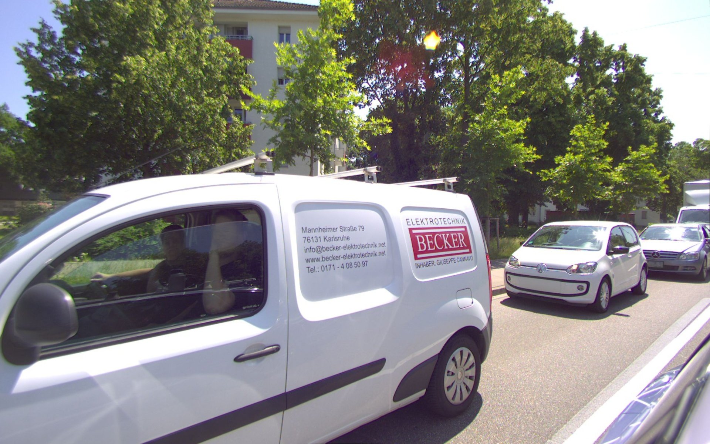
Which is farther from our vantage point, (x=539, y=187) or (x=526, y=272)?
(x=539, y=187)

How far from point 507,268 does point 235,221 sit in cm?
602

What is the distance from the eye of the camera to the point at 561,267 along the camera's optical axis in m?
6.12

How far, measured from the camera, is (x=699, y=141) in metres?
49.1

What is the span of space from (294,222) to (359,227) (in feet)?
1.59

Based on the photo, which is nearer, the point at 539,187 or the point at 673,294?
the point at 673,294

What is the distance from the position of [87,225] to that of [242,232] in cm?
72

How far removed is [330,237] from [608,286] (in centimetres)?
579

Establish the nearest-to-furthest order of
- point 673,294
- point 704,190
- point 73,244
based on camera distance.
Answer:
point 73,244 → point 673,294 → point 704,190

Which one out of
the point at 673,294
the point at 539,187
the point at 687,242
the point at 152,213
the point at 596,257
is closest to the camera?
the point at 152,213

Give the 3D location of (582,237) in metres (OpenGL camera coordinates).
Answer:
(5.28, -0.44, -8.36)

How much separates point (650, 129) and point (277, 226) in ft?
137

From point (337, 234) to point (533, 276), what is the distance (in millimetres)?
5357

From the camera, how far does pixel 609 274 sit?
6153 mm

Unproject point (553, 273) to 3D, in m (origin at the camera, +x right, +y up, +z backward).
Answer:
(3.39, -0.89, -6.12)

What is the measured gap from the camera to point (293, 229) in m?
1.98

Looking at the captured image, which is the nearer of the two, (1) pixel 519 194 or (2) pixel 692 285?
(2) pixel 692 285

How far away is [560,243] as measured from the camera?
26.2 ft

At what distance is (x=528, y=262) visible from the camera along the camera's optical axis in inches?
258

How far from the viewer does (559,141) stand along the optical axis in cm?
2347

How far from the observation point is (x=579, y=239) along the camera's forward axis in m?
8.32

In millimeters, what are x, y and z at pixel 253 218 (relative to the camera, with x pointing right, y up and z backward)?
(-545, -5, -2060)

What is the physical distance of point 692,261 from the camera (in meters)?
9.20
